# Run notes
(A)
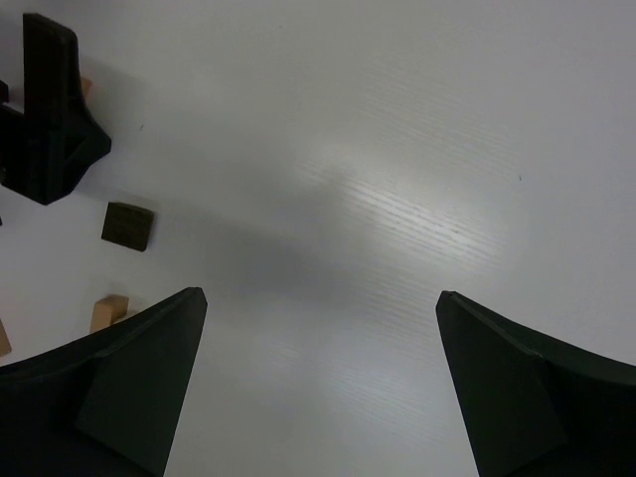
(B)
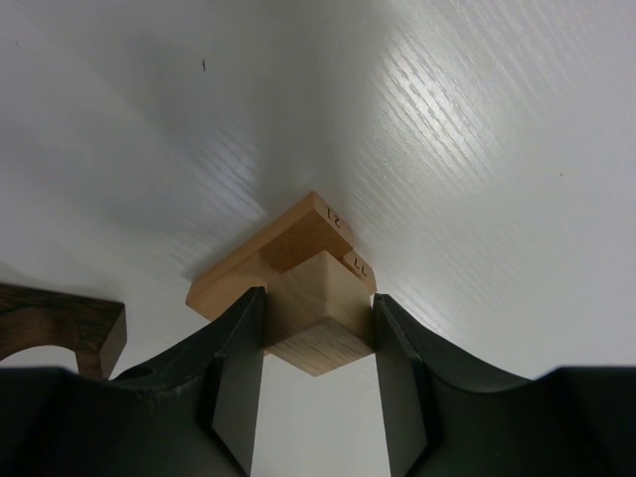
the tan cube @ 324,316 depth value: 12.3 cm
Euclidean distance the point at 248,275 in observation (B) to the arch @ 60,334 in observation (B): 10.0 cm
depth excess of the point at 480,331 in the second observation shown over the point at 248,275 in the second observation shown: 4.3 cm
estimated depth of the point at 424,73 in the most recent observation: 12.9 cm
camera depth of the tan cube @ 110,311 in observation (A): 29.0 cm
